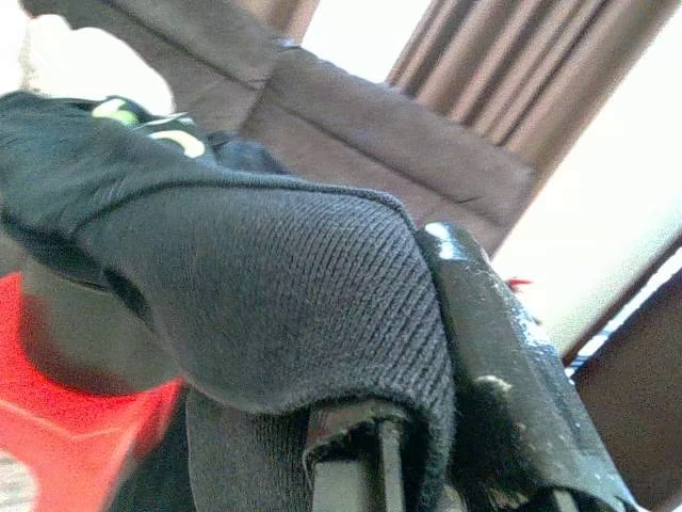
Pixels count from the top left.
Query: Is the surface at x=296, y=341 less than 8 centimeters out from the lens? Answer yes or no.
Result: Yes.
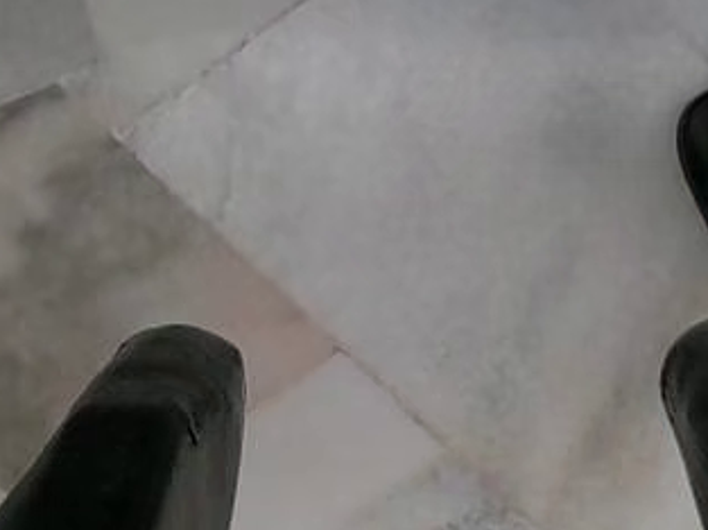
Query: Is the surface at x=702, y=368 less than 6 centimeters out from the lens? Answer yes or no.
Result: No.
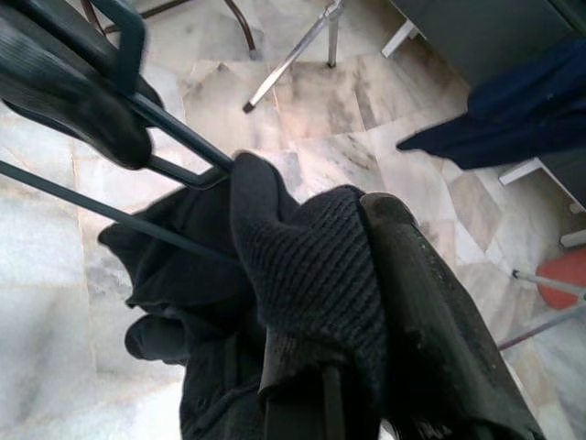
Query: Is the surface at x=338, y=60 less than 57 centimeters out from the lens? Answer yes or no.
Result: No.
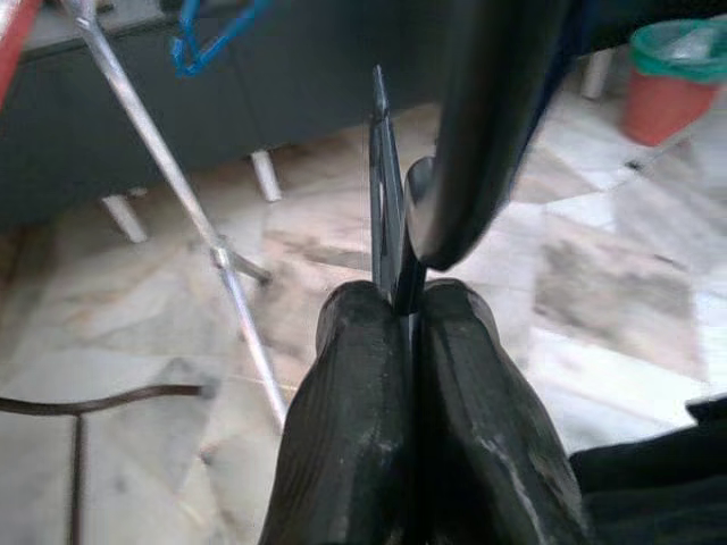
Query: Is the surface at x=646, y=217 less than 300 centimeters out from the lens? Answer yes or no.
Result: Yes.
